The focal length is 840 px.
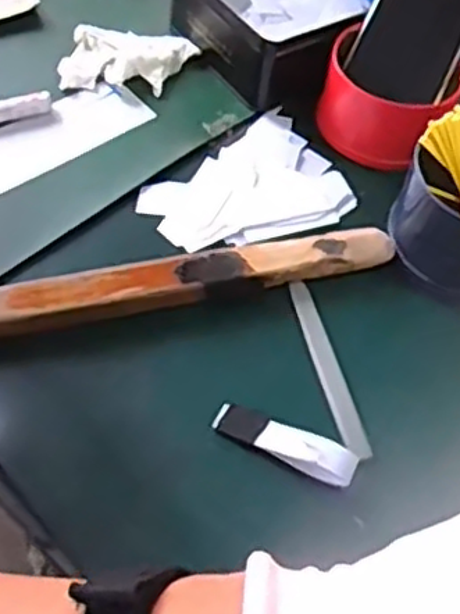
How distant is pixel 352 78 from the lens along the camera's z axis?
616 mm

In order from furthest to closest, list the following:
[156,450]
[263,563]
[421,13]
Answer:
[421,13] > [156,450] > [263,563]

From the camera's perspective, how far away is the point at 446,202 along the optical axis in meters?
0.55

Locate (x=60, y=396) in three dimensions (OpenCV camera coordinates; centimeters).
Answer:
(-9.8, 5.1, 50.0)

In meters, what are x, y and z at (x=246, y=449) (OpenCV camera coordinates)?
(0.010, 0.082, 0.499)

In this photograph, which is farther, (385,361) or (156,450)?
(385,361)

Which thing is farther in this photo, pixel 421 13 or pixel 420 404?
pixel 421 13

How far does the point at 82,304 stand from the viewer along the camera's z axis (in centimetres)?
51.9

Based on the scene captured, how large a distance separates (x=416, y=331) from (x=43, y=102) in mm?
322

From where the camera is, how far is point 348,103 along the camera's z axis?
61.3cm

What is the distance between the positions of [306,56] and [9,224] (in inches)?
9.84

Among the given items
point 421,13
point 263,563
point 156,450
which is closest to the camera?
point 263,563

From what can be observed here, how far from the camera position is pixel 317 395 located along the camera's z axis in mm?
515

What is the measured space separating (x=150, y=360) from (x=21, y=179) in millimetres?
181

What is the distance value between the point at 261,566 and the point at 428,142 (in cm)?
35.1

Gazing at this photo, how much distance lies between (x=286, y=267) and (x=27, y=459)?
0.642 ft

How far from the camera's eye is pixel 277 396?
0.51 m

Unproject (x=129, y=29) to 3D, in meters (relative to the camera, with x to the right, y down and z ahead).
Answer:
(-0.085, -0.233, 0.686)

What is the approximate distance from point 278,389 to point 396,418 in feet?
0.26

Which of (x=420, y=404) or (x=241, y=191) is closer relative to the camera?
(x=420, y=404)

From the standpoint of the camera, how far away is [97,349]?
514 mm

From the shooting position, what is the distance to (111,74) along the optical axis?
0.65m

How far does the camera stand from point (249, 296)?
0.54m
